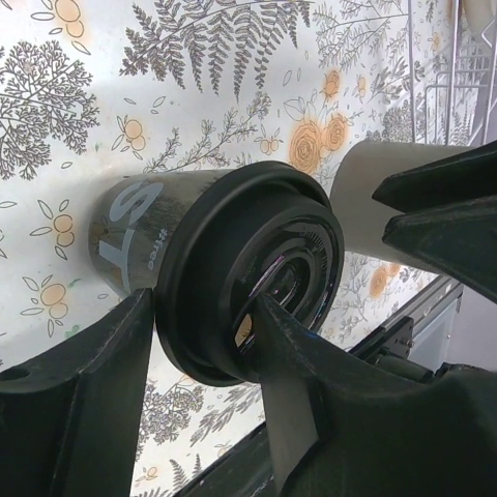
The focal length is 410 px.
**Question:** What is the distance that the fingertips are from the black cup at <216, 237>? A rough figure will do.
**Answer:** 0.03 m

